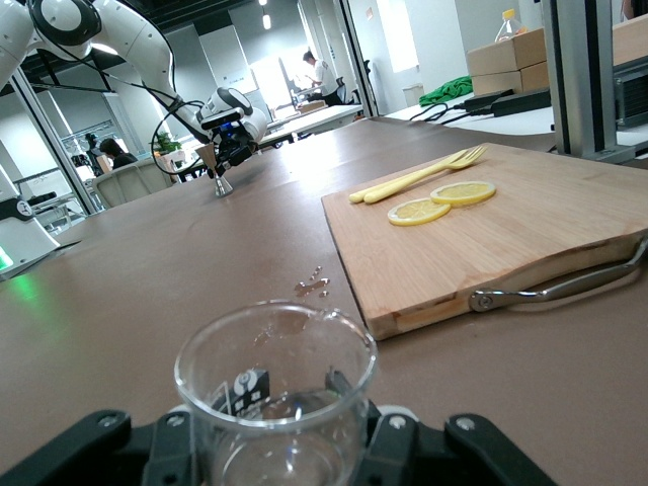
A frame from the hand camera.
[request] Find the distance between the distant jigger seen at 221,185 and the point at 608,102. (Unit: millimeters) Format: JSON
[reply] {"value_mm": 769}
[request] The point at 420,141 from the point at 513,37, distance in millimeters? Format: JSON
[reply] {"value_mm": 321}
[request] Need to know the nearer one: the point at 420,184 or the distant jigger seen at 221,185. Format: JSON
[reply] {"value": "point at 420,184"}
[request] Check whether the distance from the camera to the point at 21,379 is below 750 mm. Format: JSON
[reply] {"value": true}
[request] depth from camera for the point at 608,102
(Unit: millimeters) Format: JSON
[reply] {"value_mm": 369}
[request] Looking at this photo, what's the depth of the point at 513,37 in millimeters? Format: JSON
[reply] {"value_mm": 825}
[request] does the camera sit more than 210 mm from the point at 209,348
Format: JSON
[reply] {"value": false}
